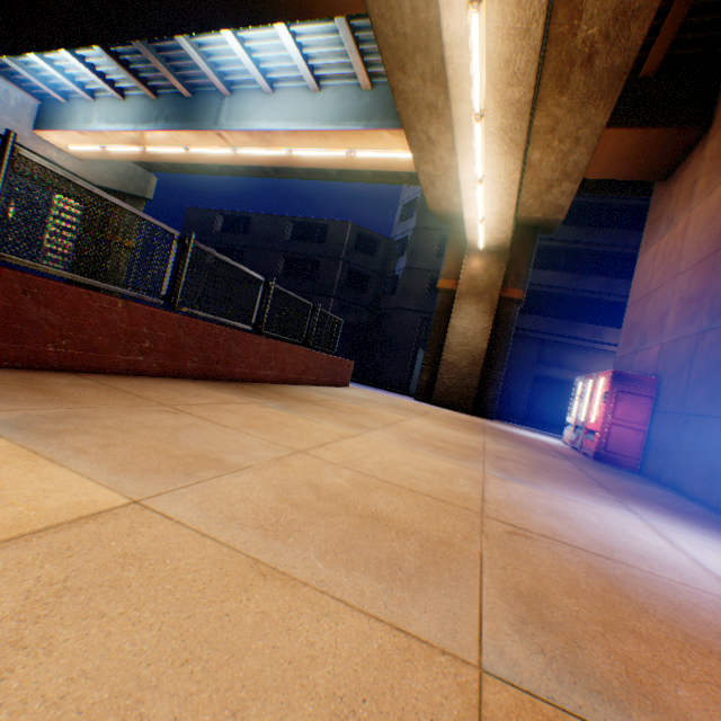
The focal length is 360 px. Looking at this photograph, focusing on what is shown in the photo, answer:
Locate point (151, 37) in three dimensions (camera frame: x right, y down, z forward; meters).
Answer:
(-5.27, -8.13, 9.09)

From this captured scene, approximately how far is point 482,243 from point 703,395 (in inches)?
346

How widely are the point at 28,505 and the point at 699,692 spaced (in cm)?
249

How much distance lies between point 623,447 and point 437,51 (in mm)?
8747

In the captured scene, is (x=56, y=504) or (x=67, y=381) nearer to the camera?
(x=56, y=504)

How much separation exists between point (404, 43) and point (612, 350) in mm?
21346

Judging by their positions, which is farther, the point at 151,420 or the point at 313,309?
the point at 313,309

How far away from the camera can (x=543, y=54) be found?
20.5ft

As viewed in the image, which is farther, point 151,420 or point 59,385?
point 59,385

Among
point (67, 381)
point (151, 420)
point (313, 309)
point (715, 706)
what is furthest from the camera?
point (313, 309)

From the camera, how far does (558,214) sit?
11.2 m

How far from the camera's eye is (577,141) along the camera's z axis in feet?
26.4

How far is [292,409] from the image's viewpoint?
5.08m

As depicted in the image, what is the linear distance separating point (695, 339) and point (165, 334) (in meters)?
8.91

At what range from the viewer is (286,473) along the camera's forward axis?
2410 millimetres

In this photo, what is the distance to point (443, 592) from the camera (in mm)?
1460

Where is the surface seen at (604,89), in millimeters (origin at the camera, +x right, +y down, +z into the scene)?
(4495, -4994, 6645)

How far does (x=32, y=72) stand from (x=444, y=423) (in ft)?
67.3

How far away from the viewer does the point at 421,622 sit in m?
1.25

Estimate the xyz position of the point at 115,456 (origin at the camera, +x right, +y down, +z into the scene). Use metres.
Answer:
(-1.38, 0.54, 2.02)

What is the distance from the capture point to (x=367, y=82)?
10484 millimetres

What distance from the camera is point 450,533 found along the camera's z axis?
2.06m

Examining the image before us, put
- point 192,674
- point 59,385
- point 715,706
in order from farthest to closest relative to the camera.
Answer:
point 59,385 > point 715,706 > point 192,674
